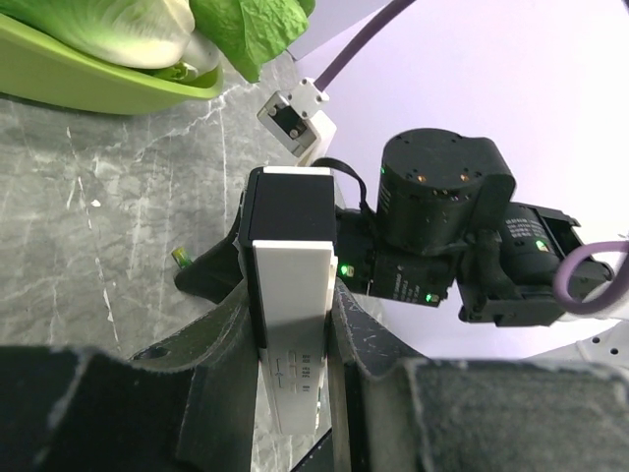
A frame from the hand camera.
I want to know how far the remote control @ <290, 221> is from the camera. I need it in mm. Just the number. 91
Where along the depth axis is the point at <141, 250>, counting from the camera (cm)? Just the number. 29.9
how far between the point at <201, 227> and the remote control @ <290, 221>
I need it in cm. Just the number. 30.2
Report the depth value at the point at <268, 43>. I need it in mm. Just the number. 286
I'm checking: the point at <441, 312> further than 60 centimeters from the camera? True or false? True.
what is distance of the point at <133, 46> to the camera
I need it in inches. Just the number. 9.0
